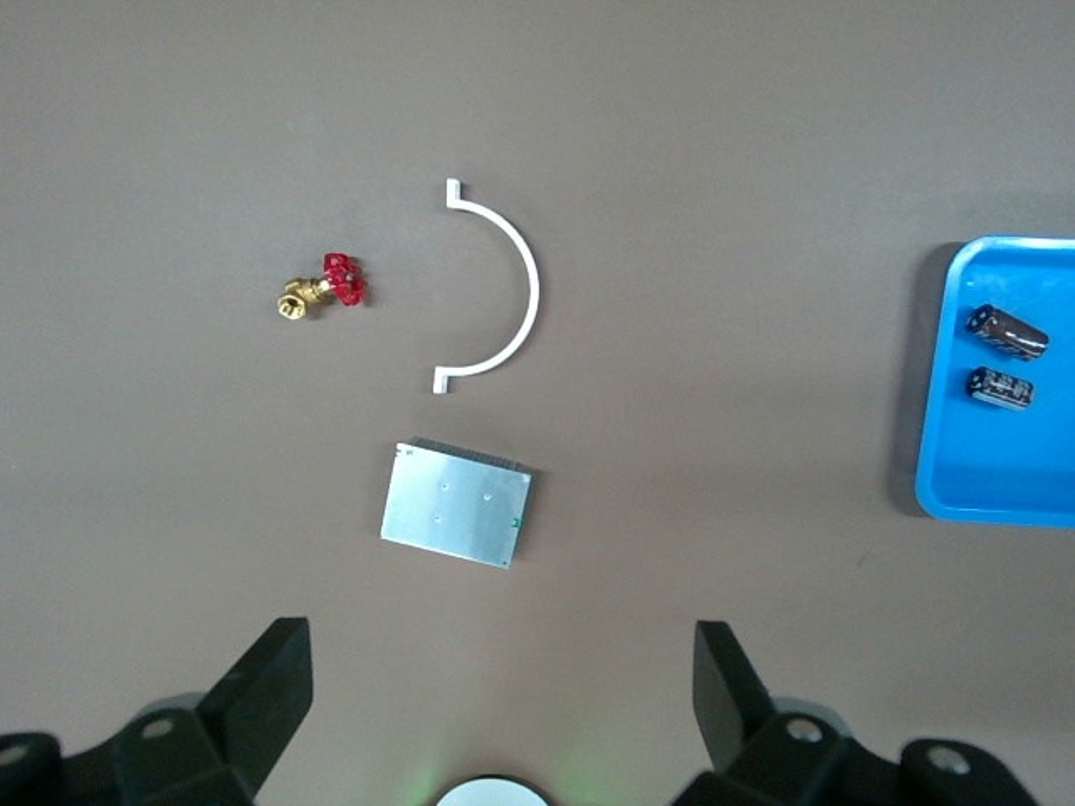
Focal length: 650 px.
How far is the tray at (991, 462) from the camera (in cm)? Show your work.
Real size ≈ 26.3 cm
Edges: (994, 237), (994, 523)
Size in the image = 523 - 237 = 286 px
Distance from the camera = focal length * real size / size in the image = 650 * 26.3 / 286 = 59.8 cm
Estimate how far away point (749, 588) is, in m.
0.664
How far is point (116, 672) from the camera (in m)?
0.711
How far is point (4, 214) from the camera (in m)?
0.630
